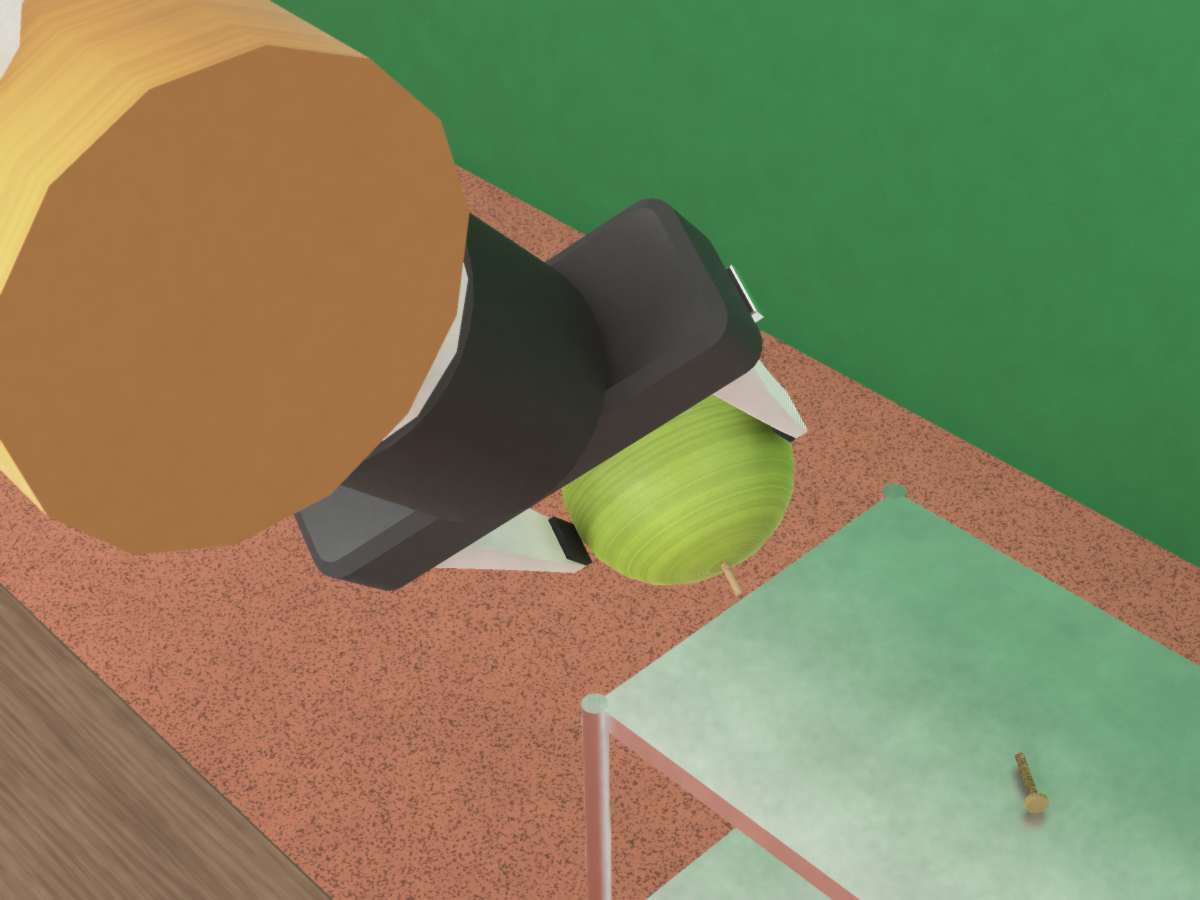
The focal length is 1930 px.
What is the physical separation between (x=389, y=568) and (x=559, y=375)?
0.08 m

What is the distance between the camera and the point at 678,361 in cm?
42.5

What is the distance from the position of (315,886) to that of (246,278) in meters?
0.68

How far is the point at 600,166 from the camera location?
297.1 cm

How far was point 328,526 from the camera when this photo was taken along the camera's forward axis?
0.45 meters

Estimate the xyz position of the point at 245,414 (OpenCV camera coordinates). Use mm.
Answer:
(-54, -5, 293)

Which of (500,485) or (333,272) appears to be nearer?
(333,272)

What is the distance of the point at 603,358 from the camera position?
0.42 metres

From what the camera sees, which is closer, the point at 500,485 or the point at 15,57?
the point at 15,57

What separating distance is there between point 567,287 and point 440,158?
0.13 m

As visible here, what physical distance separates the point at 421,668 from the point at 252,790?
0.26 metres

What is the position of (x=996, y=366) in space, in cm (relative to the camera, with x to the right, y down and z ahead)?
(52.2, -11.0, 254.1)

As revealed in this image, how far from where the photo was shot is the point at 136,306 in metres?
0.27

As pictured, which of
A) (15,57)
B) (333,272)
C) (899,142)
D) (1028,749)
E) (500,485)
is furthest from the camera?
(899,142)

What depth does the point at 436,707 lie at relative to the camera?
7.442ft

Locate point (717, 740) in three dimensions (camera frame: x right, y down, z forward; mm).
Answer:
(74, 184, 1223)

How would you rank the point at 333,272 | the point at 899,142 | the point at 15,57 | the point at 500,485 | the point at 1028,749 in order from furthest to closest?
the point at 899,142
the point at 1028,749
the point at 500,485
the point at 333,272
the point at 15,57

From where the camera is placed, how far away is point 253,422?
11.63 inches

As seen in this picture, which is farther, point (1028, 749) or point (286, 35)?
point (1028, 749)

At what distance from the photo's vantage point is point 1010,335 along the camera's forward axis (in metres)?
2.50

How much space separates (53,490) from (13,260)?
0.04 m

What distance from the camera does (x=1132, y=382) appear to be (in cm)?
238.2

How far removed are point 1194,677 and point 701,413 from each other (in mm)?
827
